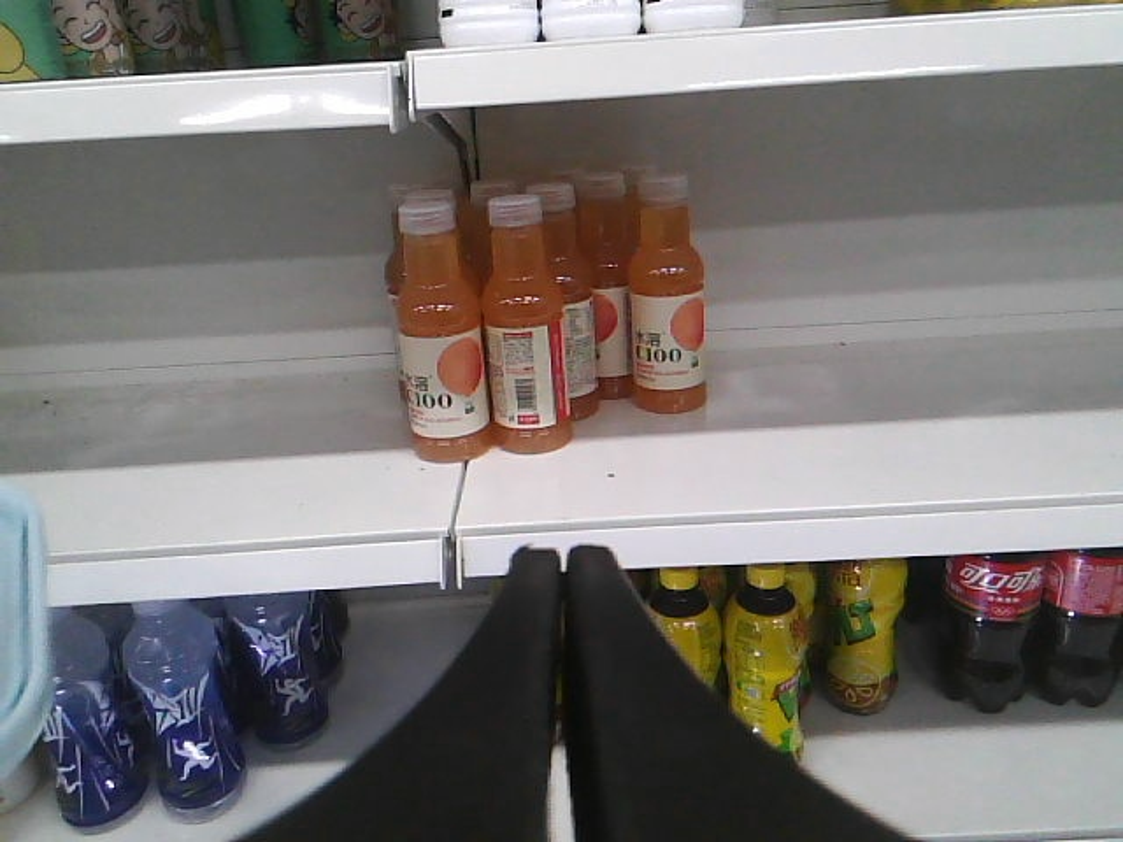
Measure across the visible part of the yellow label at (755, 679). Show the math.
Real span ~ 5.4 cm
Edge pixels: (730, 679), (799, 679)
Span in pixels = 799 - 730 = 69 px
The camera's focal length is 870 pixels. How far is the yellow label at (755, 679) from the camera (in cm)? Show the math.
Depth = focal length * real span / span in pixels = 870 * 5.4 / 69 = 68.1 cm
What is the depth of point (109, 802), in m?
0.736
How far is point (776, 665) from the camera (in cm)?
69.3
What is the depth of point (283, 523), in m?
0.609
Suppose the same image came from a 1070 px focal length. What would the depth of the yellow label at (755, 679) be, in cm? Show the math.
Depth = focal length * real span / span in pixels = 1070 * 5.4 / 69 = 83.7 cm
